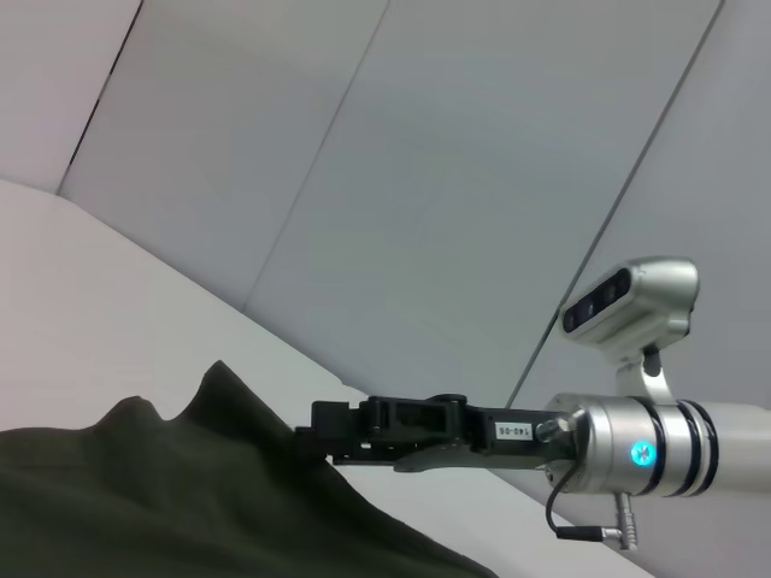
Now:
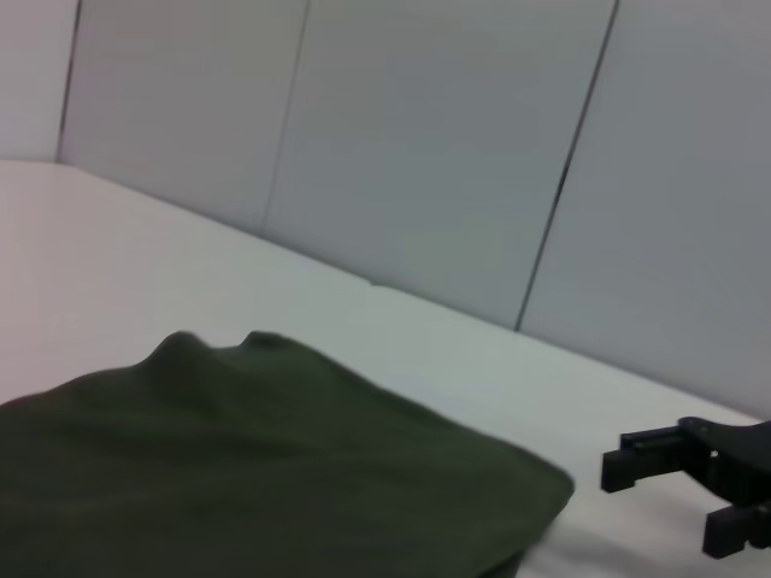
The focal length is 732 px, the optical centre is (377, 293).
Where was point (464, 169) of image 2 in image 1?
[459, 289]
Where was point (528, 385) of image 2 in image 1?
[483, 527]
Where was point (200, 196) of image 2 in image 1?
[191, 258]
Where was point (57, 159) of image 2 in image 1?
[58, 191]
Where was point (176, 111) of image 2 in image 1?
[189, 171]
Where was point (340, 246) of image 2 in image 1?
[319, 337]
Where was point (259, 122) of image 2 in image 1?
[268, 199]
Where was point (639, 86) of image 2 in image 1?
[643, 249]
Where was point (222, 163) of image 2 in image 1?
[221, 230]
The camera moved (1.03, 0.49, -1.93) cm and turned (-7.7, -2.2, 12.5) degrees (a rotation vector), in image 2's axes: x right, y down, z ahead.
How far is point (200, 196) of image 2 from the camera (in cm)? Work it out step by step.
Match in image 1: (191, 258)
Lens distortion: small
With the camera's turn undone = (191, 258) rotated by (7.7, 2.2, -12.5) degrees = (205, 198)
Shift in x = 205 - 200 = 5 px, too small to triangulate
Depth by eye: about 107.2 cm
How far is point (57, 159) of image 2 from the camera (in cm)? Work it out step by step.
Match in image 1: (58, 191)
Lens distortion: small
With the camera's turn undone = (58, 191) rotated by (7.7, 2.2, -12.5) degrees = (59, 161)
Shift in x = 59 - 57 = 2 px, too small to triangulate
Depth by eye: about 117.5 cm
